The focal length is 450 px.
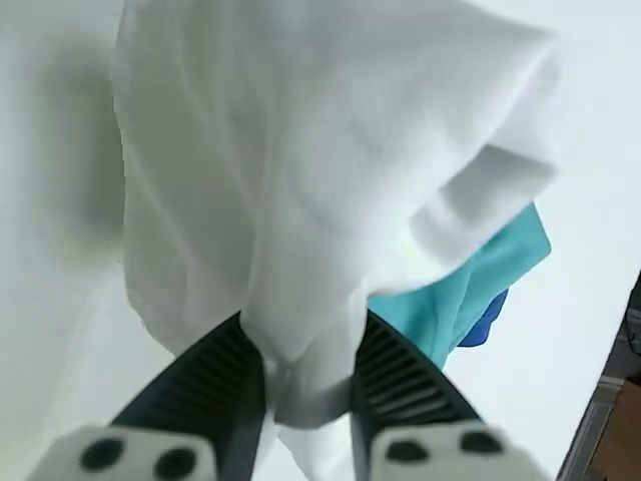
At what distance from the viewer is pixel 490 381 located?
1.121 feet

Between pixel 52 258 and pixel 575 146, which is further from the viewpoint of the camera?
pixel 575 146

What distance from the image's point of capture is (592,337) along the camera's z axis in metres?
0.366

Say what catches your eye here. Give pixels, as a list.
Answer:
- teal shirt (470, 291)

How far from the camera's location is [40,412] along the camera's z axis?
0.815 ft

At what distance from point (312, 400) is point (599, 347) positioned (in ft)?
1.086

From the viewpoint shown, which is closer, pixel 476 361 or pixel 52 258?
pixel 52 258

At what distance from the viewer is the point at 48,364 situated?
0.243 m

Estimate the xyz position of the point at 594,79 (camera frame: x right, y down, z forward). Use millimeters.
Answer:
(189, -104, 309)

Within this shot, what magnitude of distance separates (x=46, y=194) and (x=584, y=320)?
0.379 m

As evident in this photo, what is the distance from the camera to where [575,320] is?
1.166 ft

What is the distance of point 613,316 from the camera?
1.207 feet

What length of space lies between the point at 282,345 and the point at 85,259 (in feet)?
0.484

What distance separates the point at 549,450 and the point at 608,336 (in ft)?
0.352

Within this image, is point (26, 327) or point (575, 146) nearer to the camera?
point (26, 327)

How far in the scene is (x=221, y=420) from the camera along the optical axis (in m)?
0.112

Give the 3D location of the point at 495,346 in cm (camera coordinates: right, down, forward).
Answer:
(13.2, 8.2, 33.5)

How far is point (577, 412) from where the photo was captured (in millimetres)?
381
